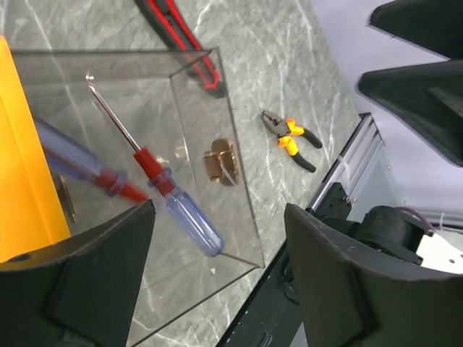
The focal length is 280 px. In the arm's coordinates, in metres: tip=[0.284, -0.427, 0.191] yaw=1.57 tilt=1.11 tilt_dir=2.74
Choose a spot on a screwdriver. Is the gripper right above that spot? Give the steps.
Screwdriver: at (182, 207)
Going straight down, the gripper lands at: (120, 202)
Gap right in the picture: about 0.017 m
Gap up in the picture: about -0.002 m
Picture right, in the arm's axes = (cos(yaw), sin(yaw)) = (cos(1.57), sin(1.57)) = (0.001, 1.000)
Picture up, in the arm's axes = (-sin(yaw), cos(yaw)) = (-1.000, 0.001)
Move = gap right * picture right + gap up * picture up = 0.017 * (0.001, 1.000) + (-0.002) * (-1.000, 0.001) = (0.002, 0.017) m
New position = tip + move = (0.284, -0.427) + (0.002, 0.017) = (0.286, -0.410) m
Length of the move = sqrt(0.002^2 + 0.017^2) = 0.017 m
Lined up (within 0.02 m)? 0.017 < 0.02, so yes
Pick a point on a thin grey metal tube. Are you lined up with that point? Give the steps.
Thin grey metal tube: at (95, 93)
Going straight down, the gripper lands at: (120, 202)
Gap right in the picture: about -0.030 m
Gap up in the picture: about 0.105 m
Picture right, in the arm's axes = (cos(yaw), sin(yaw)) = (cos(1.57), sin(1.57)) = (0.001, 1.000)
Picture up, in the arm's axes = (-sin(yaw), cos(yaw)) = (-1.000, 0.001)
Move = gap right * picture right + gap up * picture up = -0.030 * (0.001, 1.000) + 0.105 * (-1.000, 0.001) = (-0.105, -0.030) m
New position = tip + move = (0.284, -0.427) + (-0.105, -0.030) = (0.179, -0.457) m
Length of the move = sqrt((-0.105)^2 + (-0.030)^2) = 0.109 m
Lined up (within 0.02 m)? 0.109 >= 0.02, so no
